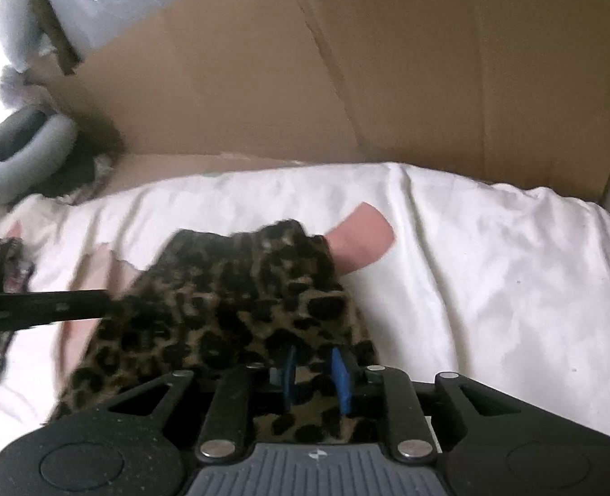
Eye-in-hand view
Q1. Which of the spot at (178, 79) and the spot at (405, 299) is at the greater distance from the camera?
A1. the spot at (178, 79)

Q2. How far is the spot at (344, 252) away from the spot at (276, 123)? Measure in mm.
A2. 177 mm

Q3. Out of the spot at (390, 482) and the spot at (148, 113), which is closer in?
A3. the spot at (390, 482)

